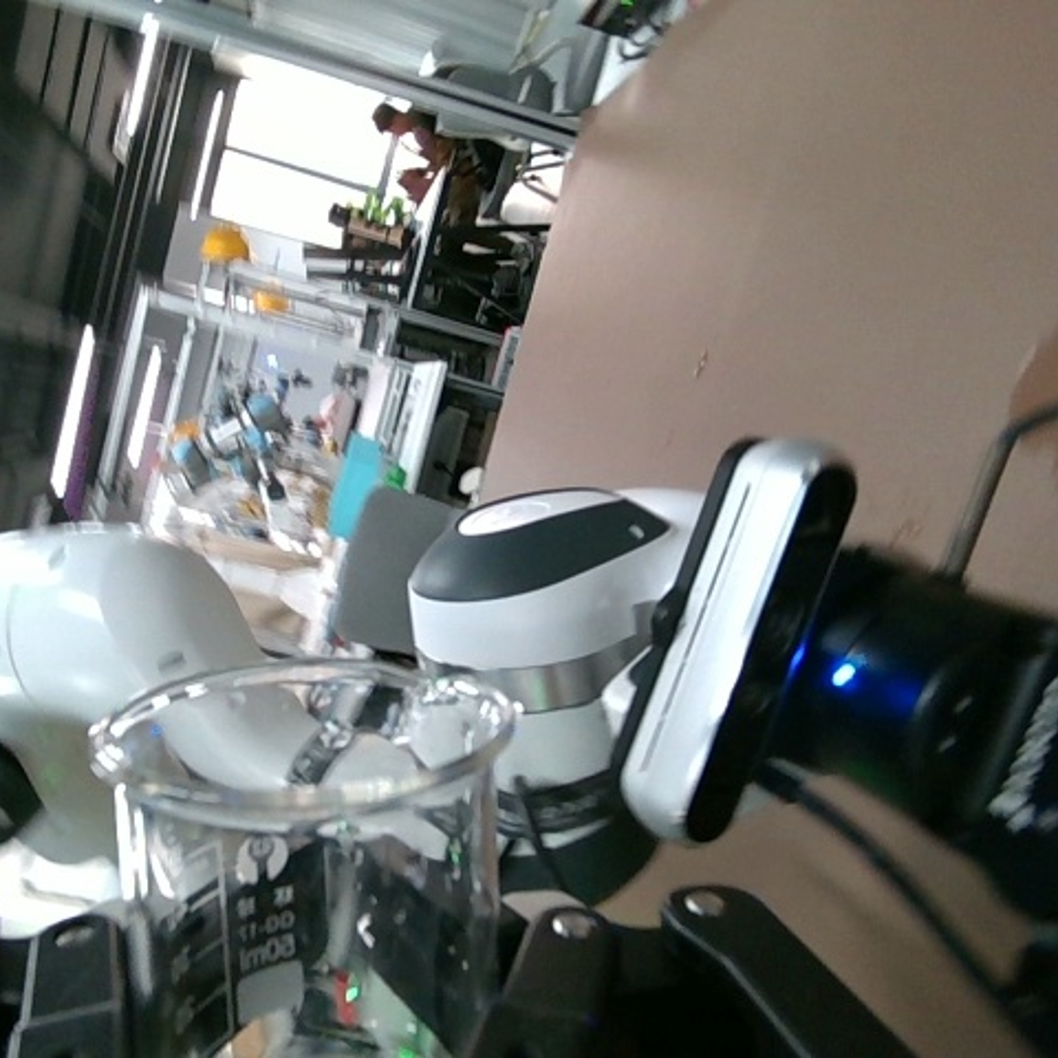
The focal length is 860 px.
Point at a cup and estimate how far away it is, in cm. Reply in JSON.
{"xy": [307, 803], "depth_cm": 9.5}
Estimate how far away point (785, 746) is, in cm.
24.7
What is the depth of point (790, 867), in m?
0.47
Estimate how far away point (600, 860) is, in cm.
32.1
